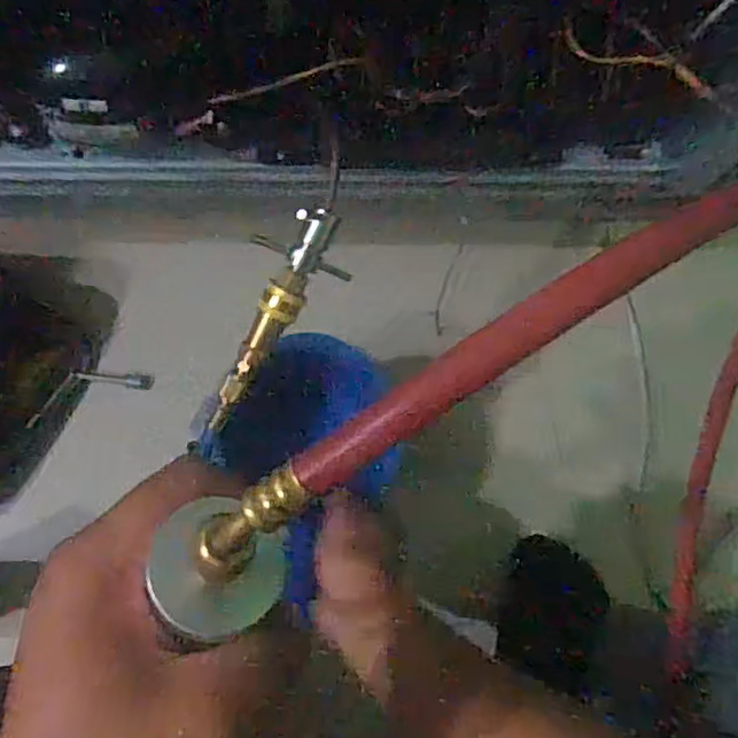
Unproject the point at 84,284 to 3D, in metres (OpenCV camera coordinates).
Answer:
(-0.281, -0.084, 0.655)

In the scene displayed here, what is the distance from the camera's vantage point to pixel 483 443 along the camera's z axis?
690 millimetres

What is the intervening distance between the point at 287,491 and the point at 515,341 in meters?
0.061

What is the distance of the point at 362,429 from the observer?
0.154 m

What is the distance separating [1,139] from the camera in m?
0.541

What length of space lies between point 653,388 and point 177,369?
487 mm

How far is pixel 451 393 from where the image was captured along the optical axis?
0.502 feet

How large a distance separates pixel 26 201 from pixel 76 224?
5.0 centimetres

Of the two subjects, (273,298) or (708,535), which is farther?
(708,535)

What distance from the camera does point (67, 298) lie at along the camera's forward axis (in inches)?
25.61

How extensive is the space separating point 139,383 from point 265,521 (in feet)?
1.928

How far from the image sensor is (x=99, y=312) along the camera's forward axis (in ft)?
2.210

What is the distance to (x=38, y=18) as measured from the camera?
49.3 cm

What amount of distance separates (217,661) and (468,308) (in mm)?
562

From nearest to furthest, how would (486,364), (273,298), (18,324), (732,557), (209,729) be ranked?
(486,364) → (209,729) → (273,298) → (18,324) → (732,557)

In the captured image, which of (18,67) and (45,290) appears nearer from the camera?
(18,67)

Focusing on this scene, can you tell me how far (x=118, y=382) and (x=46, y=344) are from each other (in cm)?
8.3

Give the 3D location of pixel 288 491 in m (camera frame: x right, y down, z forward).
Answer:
(-0.018, 0.028, 0.158)

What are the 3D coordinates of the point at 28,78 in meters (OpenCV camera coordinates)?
(-0.269, -0.230, 0.510)

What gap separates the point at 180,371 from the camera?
719mm

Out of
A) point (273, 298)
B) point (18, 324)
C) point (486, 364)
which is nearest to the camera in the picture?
point (486, 364)

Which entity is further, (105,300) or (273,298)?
(105,300)

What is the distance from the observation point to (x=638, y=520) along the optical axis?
68.2 cm
